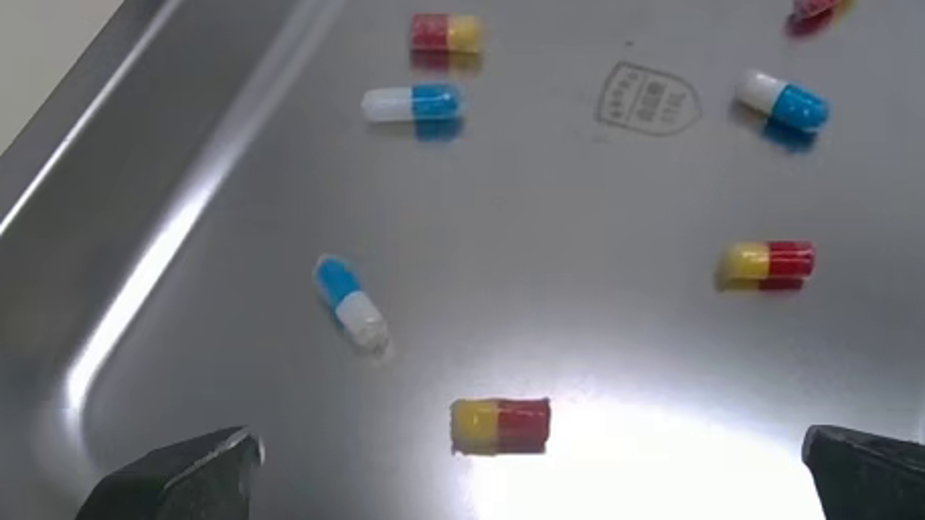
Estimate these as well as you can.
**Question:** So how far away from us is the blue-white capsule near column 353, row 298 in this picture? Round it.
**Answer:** 6 inches

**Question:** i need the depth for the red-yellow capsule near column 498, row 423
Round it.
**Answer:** 6 inches

